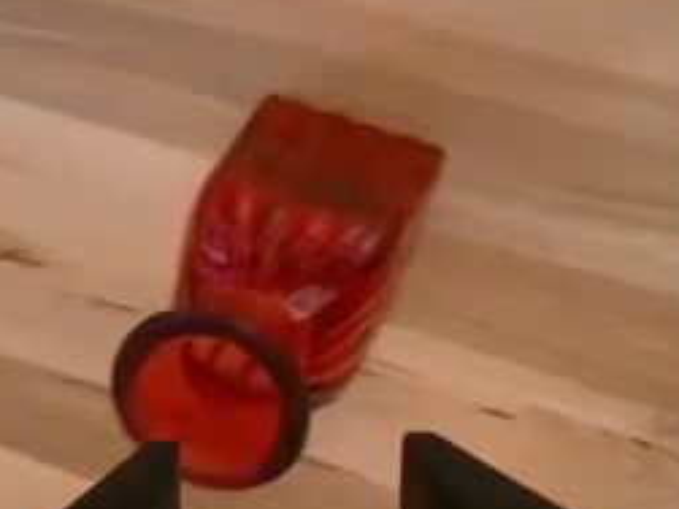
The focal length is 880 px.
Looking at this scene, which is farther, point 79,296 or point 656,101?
point 79,296

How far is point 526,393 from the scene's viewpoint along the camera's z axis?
26.4 centimetres

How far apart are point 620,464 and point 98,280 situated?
168mm

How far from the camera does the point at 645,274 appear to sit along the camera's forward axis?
0.245 meters

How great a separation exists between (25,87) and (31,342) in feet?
0.289

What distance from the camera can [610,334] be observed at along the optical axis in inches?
9.93

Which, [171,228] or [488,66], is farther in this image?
[171,228]

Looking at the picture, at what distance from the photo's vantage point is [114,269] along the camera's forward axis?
0.900 ft

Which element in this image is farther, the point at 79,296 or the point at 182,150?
the point at 79,296

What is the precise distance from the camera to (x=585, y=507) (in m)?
0.274

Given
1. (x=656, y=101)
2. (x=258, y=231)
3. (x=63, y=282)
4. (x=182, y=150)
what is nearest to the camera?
(x=258, y=231)

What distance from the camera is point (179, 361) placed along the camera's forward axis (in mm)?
153

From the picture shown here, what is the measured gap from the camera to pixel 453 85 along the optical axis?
235 millimetres

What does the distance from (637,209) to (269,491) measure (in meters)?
0.146

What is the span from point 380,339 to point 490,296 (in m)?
0.035

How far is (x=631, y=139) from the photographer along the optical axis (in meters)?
0.233

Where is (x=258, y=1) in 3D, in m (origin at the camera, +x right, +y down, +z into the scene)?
(-0.022, -0.066, 0.236)

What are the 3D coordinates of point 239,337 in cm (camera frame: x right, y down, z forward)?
(-1.8, 1.4, 15.1)

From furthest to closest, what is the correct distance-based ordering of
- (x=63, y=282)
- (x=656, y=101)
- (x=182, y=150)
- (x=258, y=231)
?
(x=63, y=282) > (x=182, y=150) > (x=656, y=101) > (x=258, y=231)

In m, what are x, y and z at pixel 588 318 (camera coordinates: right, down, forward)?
(0.066, 0.018, 0.251)

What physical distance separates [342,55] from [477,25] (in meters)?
0.034

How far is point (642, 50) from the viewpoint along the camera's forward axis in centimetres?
22.5

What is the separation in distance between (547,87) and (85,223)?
0.139 m
